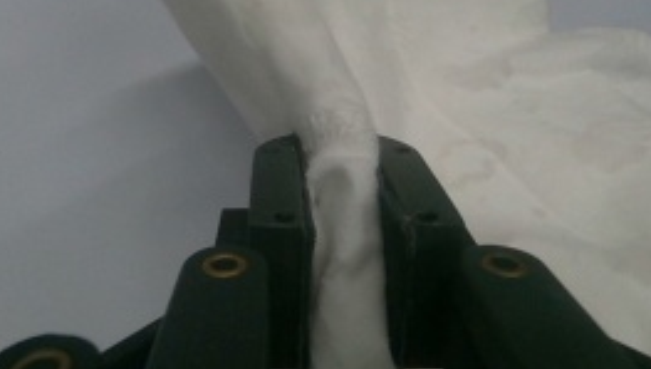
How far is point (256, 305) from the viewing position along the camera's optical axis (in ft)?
0.208

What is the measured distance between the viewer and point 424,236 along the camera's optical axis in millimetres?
75

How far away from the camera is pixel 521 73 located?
144 millimetres

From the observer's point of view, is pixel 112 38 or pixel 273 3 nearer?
pixel 273 3

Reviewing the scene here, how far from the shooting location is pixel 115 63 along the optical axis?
0.468 ft

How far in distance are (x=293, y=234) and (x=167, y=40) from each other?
99 mm

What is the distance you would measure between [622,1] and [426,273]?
0.196m

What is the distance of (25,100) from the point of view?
0.130m

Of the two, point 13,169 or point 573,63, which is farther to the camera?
point 573,63

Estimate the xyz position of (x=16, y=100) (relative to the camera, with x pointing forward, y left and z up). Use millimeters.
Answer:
(130, 79, 21)

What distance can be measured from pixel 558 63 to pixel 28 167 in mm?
138

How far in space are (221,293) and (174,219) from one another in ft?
0.217

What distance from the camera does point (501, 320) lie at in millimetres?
63

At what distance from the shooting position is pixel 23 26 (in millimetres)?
141

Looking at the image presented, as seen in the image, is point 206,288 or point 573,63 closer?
point 206,288

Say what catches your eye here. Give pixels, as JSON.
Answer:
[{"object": "cloth", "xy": [342, 189]}]

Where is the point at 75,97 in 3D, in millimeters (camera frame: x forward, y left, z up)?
(134, 66, 23)

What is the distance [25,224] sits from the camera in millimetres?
116
